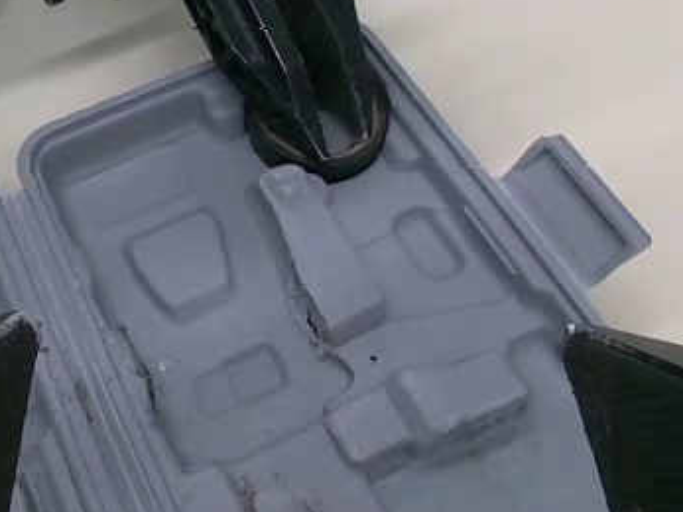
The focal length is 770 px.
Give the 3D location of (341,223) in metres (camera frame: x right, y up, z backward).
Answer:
(-0.001, 0.009, -0.230)

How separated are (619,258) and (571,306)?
16 millimetres

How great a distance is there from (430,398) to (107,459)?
0.262 ft

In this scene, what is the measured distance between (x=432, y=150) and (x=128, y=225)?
0.093 m

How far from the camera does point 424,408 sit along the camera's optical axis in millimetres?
191

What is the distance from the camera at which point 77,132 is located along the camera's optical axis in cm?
22.9

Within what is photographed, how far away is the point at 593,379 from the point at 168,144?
178 millimetres

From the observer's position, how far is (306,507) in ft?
0.617

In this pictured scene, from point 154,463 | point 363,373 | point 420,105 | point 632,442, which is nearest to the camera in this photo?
point 632,442

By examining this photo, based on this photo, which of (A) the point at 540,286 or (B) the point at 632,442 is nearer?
(B) the point at 632,442

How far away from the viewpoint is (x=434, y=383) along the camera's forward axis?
0.195m

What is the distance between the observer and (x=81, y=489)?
0.173 meters

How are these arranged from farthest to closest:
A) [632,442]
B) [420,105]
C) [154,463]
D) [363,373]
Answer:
[420,105] > [363,373] > [154,463] > [632,442]

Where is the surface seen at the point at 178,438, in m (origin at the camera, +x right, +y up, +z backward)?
(-0.043, -0.048, -0.197)

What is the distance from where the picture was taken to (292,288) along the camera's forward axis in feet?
0.726

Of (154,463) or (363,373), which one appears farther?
(363,373)

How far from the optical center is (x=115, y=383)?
0.615 ft

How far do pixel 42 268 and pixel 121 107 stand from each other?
0.059 meters

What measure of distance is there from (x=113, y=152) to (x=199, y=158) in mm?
27

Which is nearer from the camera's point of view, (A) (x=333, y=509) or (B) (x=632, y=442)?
(B) (x=632, y=442)

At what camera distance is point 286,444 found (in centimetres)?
19.7

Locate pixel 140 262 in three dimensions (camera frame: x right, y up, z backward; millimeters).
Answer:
(-60, -2, -223)

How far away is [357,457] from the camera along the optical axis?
0.190 m
